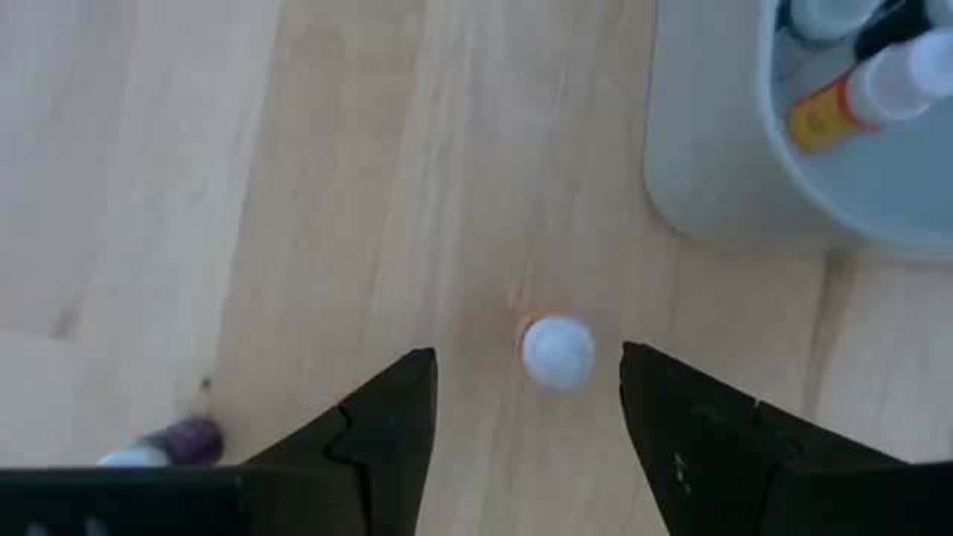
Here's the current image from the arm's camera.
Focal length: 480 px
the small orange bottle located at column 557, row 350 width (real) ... 0.8 in
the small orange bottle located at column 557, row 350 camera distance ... 4.6 in
